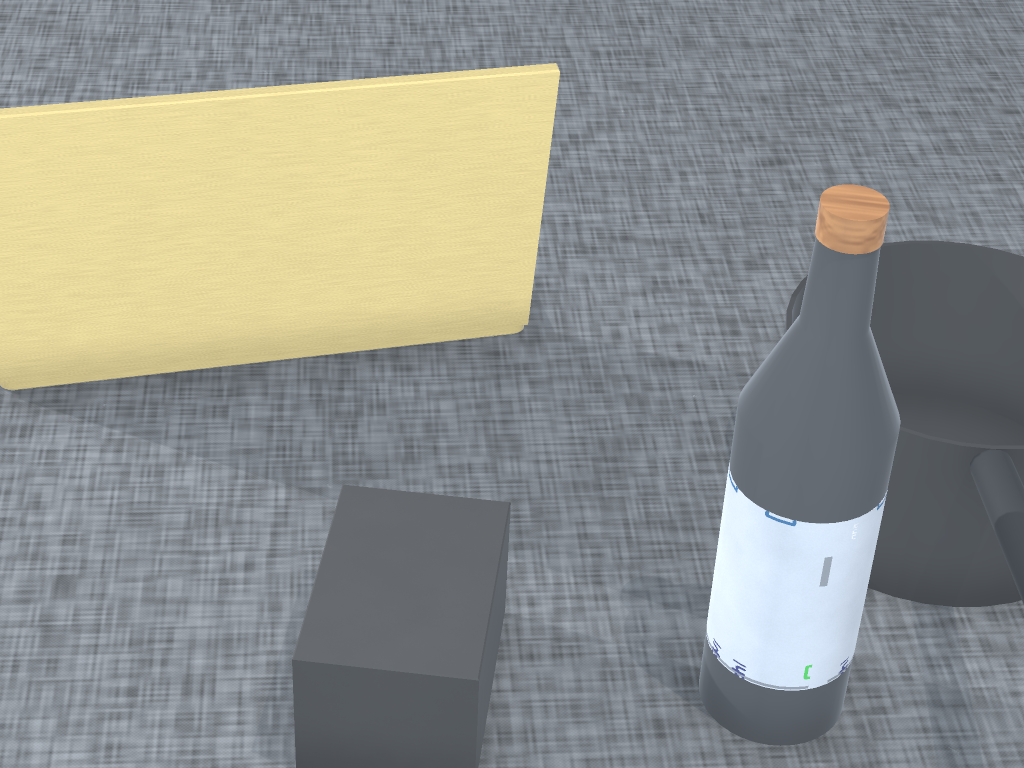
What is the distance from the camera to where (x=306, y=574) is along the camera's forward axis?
1.083 meters

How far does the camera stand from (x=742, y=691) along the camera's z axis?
98.2cm

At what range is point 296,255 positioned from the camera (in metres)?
1.177

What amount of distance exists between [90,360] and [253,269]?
119mm

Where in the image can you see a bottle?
(804,497)

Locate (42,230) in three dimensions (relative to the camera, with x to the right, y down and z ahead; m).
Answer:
(-0.268, -0.088, 1.116)

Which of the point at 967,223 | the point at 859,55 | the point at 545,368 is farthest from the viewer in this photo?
the point at 859,55

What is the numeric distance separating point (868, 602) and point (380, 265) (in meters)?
0.359

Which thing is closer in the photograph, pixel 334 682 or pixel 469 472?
pixel 334 682

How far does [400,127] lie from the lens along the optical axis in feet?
3.682

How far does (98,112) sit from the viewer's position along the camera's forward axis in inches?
41.89

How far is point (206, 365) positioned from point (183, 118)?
0.200 metres

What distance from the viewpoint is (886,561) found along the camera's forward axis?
107.6cm

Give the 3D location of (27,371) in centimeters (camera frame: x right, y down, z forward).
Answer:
(-29.7, -0.8, 119.4)

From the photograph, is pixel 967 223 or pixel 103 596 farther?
pixel 967 223

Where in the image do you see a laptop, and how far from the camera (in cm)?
[269,222], 115.2 cm

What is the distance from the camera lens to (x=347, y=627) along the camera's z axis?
3.080 feet

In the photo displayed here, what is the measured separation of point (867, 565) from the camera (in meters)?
0.943

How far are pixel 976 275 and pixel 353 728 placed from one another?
48.6cm
